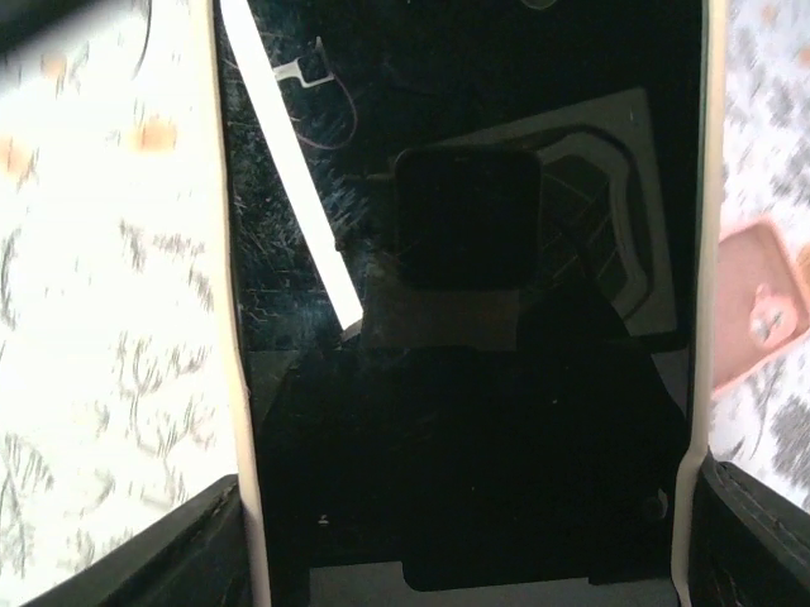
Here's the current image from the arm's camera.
Q1. What's the minimum gripper opening that fits around the black phone at pixel (467, 189) (meters)?
A1. About 0.020 meters

Q2. How far into the scene is the black phone at pixel (467, 189), counting from the camera (meters)?
A2. About 0.078 meters

